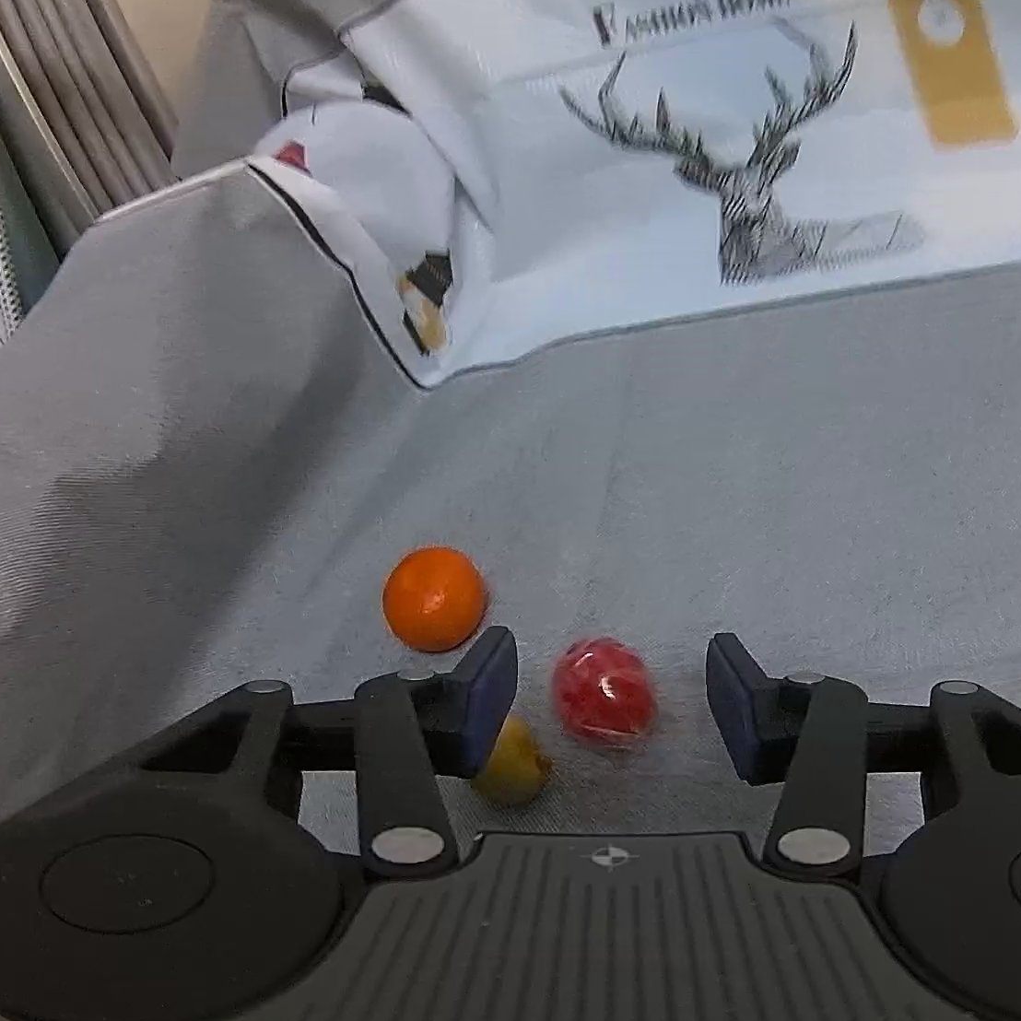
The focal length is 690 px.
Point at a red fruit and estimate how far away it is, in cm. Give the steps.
Position in the image: (601, 683)
Edges: (587, 638), (616, 744)
Size in the image = sqrt((616 - 587)^2 + (744 - 638)^2) = 110 px
True size ≈ 3.1 cm
Distance from the camera = focal length * true size / size in the image = 690 * 3.1 / 110 = 19.4 cm
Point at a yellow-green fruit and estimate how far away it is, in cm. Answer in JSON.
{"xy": [514, 775], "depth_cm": 18.0}
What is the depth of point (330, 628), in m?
0.271
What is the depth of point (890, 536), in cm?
21.6
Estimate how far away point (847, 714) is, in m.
0.084
